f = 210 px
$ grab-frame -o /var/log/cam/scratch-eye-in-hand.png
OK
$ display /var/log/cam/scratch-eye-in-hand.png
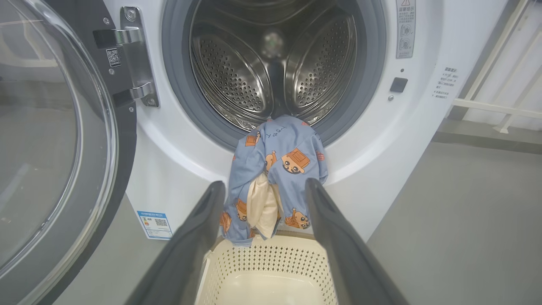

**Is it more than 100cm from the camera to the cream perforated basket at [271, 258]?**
No.

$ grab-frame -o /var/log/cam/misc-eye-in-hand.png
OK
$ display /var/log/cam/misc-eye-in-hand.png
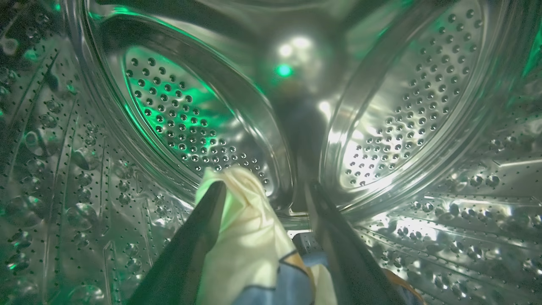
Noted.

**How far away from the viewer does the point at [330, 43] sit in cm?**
21.8

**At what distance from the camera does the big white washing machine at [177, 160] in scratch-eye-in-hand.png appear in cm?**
39.4

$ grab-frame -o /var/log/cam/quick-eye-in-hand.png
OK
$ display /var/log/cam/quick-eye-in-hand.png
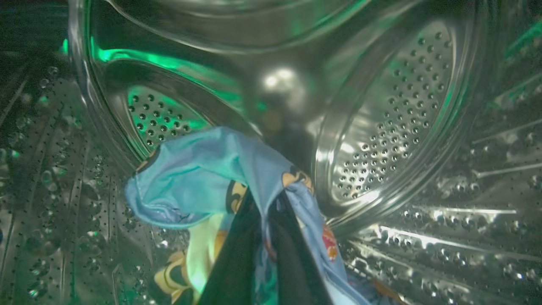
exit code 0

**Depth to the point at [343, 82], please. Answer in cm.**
25.1

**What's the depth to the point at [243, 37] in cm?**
21.9

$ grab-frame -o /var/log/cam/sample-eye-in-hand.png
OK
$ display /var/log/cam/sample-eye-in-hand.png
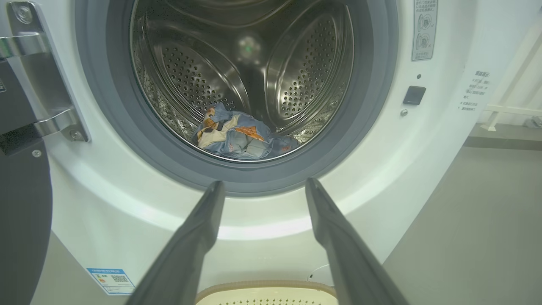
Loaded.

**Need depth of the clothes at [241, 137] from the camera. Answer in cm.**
36.2

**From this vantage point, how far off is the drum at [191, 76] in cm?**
55.3

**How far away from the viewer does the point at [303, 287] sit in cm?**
36.9

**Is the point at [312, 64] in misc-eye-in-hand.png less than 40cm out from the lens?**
Yes.

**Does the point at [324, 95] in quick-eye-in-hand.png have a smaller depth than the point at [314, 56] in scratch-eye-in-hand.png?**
Yes.

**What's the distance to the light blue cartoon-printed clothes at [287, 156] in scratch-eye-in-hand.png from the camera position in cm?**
36.3

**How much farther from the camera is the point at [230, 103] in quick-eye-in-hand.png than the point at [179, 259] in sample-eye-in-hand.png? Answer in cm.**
20.5

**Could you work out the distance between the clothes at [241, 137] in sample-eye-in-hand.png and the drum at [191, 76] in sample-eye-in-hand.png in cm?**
31.8

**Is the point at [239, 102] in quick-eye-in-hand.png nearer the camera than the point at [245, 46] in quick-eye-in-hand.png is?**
No.

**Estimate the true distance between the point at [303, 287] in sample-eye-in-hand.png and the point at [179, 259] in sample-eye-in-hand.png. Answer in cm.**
36.9

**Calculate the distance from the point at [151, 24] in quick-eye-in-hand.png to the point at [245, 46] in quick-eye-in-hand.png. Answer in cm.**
10.4

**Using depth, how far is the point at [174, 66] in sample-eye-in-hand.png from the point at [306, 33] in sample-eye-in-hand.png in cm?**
35.2

